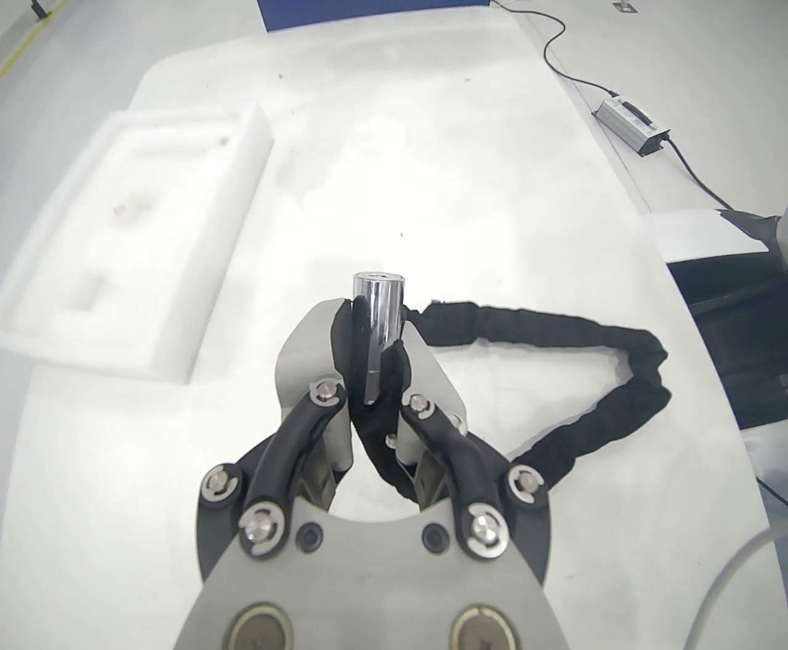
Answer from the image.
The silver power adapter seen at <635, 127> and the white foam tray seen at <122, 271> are 64.0 in apart.
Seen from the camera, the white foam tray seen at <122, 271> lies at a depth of 9.8 in.
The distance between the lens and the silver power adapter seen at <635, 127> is 41.1 in.
